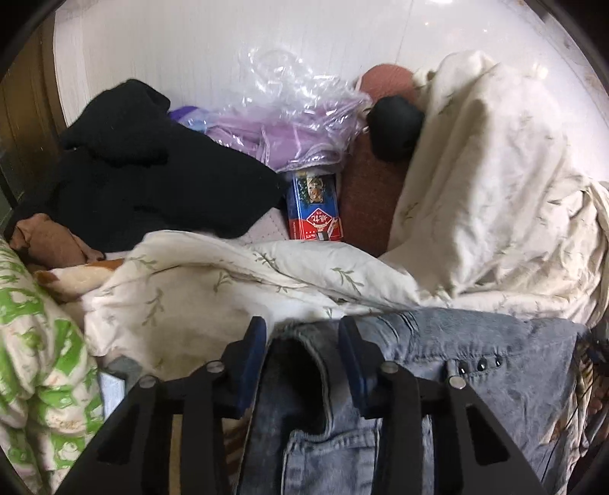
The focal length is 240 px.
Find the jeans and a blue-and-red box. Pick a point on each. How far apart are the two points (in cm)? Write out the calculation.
Jeans: at (476, 366), depth ≈ 14.9 cm
Blue-and-red box: at (314, 209), depth ≈ 25.6 cm
Gap across the image ≈ 20.4 cm
Depth gap = 25.6 - 14.9 = 10.7 cm
Total distance = sqrt(gap across the image^2 + depth gap^2) = sqrt(20.4^2 + 10.7^2) = 23.0 cm
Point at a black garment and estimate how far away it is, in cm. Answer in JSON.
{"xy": [152, 160], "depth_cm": 17.2}
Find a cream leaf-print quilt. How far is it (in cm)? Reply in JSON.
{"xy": [213, 289], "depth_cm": 14.2}
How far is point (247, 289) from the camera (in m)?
0.150
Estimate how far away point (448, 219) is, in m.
0.123
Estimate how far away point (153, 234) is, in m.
0.140
